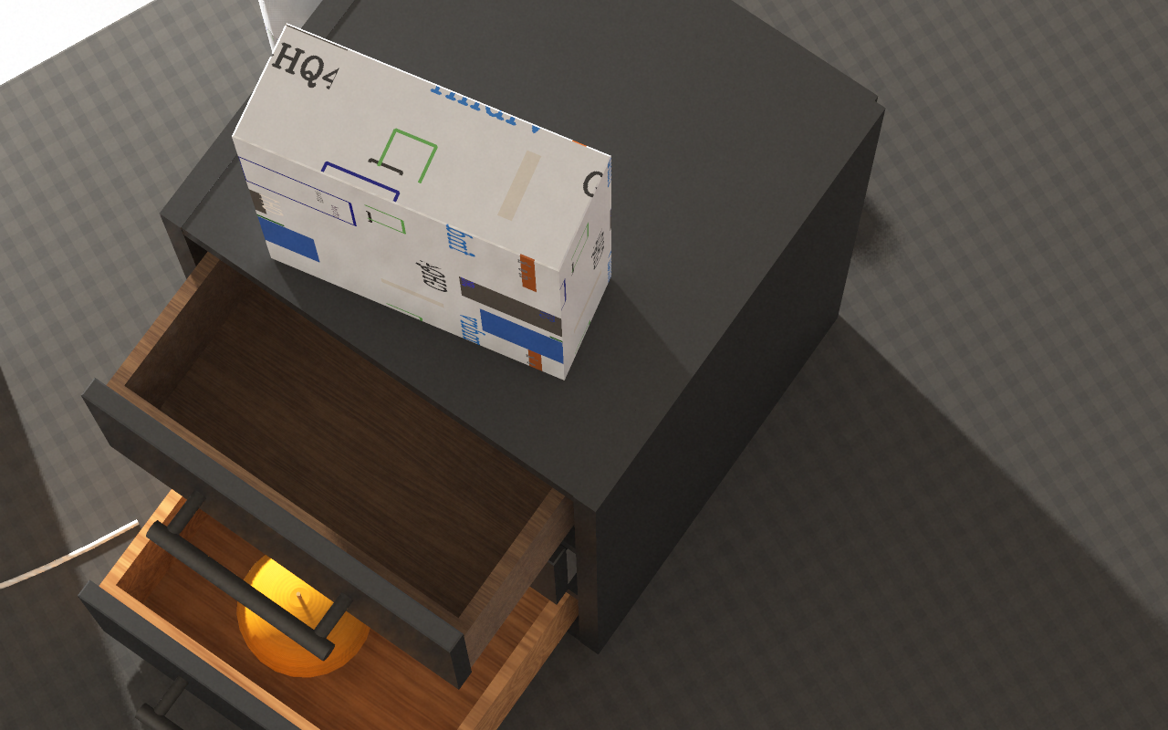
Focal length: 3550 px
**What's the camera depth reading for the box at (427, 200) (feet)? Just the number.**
5

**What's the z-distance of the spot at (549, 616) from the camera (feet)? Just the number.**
7

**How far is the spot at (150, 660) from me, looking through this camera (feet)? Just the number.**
7

